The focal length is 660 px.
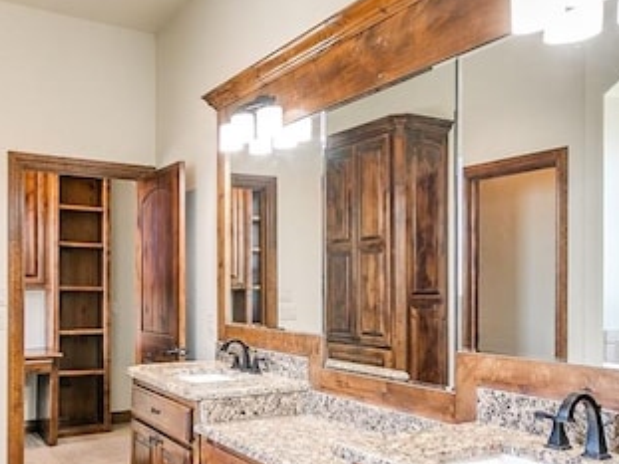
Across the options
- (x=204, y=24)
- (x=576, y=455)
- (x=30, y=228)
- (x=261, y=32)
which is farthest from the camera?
(x=30, y=228)

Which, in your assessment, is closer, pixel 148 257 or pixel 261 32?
pixel 261 32

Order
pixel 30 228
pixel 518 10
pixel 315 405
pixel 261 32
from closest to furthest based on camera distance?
pixel 518 10 → pixel 315 405 → pixel 261 32 → pixel 30 228

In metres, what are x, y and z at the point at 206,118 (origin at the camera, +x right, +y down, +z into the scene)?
(-0.63, -0.67, 4.10)

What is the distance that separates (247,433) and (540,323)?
3.59 feet

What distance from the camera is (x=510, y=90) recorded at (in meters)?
2.11

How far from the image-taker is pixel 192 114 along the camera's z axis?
14.1 feet

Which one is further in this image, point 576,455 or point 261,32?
point 261,32

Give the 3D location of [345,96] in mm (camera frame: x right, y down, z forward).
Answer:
(141, -541, 2799)

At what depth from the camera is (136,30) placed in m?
4.83

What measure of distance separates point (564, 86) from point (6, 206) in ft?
11.4

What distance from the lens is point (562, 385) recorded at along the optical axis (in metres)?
1.81

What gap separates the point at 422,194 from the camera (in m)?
2.38

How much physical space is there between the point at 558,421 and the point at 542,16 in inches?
42.9

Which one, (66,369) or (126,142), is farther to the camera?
(66,369)

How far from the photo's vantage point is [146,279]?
4624 millimetres

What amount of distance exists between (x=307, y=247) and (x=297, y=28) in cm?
106

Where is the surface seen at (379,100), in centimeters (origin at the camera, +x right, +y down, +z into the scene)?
(26, -49, 263)

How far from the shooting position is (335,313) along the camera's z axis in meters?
2.75

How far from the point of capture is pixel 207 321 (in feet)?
12.7

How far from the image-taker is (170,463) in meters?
2.75

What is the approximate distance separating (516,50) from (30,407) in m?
5.25

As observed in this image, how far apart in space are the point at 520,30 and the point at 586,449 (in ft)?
3.82
